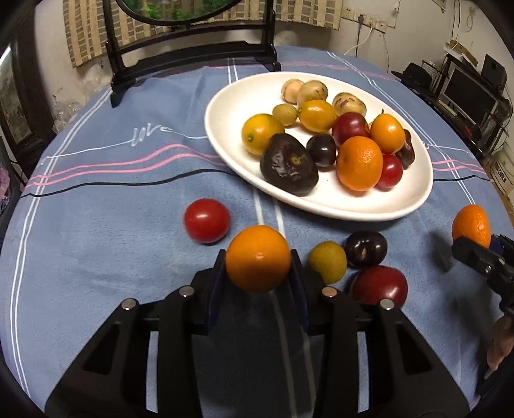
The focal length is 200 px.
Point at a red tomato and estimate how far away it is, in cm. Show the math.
Location: (207, 220)
Opposite edges: (184, 226), (230, 216)
Apparent size = sqrt((230 - 184)^2 + (226 - 216)^2) = 47 px
Actual size: about 3.1 cm
Distance from the camera = focal length * actual size / apparent size = 200 * 3.1 / 47 = 13.2 cm
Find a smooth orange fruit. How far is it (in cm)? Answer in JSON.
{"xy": [257, 250], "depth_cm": 9.8}
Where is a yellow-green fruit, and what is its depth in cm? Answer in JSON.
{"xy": [328, 261], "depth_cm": 10.9}
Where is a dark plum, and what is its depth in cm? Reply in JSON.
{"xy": [365, 249], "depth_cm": 11.2}
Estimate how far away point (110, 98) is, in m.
0.294
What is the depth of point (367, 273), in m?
0.101
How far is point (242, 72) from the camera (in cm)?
34.0
